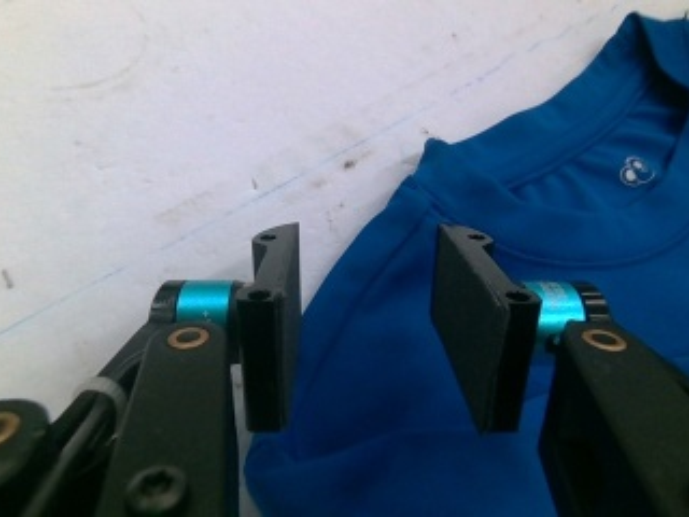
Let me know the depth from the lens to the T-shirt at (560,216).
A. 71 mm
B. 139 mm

B

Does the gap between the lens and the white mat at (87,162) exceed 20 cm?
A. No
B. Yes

A

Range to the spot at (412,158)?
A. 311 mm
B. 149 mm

B

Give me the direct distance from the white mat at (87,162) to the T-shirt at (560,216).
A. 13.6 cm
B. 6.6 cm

A

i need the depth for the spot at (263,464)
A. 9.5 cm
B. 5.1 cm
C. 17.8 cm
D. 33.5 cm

A

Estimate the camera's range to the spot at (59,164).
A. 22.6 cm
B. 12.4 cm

B

